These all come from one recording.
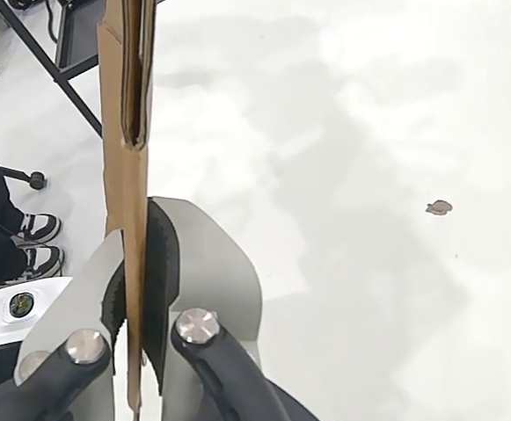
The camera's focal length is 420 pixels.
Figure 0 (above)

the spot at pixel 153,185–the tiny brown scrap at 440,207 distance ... 9 inches
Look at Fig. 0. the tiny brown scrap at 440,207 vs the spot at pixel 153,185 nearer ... the tiny brown scrap at 440,207
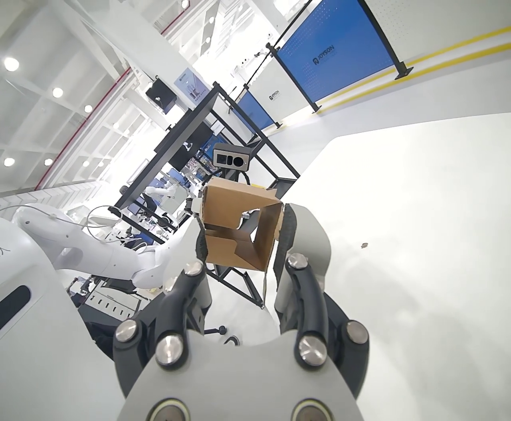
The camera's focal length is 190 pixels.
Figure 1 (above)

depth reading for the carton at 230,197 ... 8 inches
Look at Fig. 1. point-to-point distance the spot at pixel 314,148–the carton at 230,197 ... 90 inches
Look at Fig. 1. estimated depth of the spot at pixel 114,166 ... 194 inches
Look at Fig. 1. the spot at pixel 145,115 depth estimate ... 188 inches
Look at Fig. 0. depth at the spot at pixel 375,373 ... 11 inches
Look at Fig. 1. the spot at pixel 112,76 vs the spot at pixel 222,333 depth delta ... 113 inches
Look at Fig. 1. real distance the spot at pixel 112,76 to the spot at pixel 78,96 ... 34 inches
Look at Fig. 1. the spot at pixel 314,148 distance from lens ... 87 inches
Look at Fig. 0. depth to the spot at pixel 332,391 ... 11 inches
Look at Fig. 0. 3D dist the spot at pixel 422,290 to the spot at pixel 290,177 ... 5 inches
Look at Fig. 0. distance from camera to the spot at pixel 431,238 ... 12 inches
